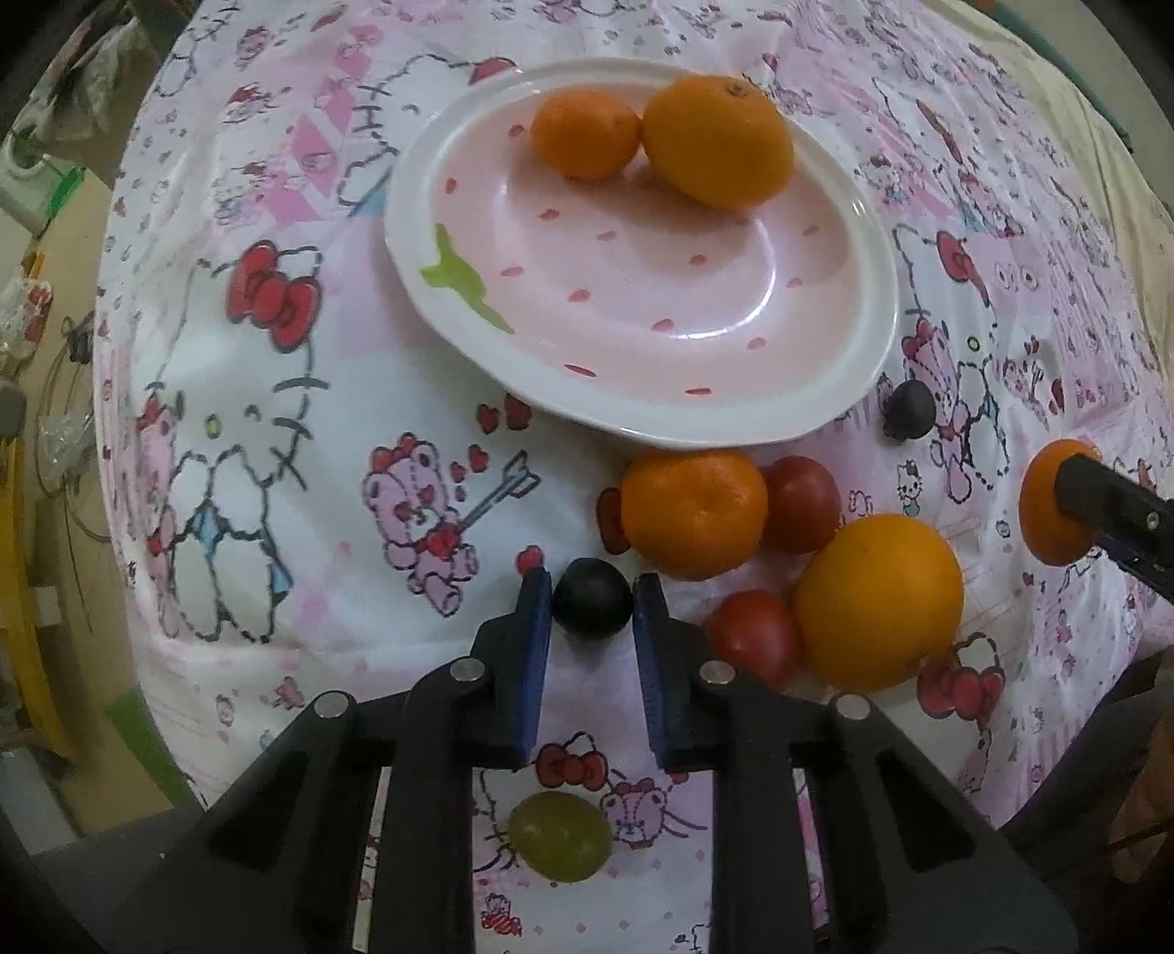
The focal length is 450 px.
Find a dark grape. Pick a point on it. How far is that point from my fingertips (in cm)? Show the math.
Where the fingertips would meet: pixel (588, 589), depth ≈ 13.1 cm
Dark grape: pixel (591, 605), depth ≈ 11.9 cm
Ahead = object depth - fingertip depth = 11.9 - 13.1 = -1.2 cm
Right of the fingertips ≈ 0.1 cm
Down from the fingertips ≈ 0.1 cm
Total distance = √(ahead² + right² + down²) = √((-1.2)² + 0.1² + 0.1²) = 1.2 cm
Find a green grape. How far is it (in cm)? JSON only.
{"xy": [560, 834], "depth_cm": 10.0}
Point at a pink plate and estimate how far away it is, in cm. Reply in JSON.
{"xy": [866, 344], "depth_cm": 14.0}
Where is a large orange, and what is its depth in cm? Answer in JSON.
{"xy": [720, 139], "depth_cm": 12.5}
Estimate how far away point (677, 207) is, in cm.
16.5
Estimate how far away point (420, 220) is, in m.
0.128
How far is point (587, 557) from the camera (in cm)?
13.0
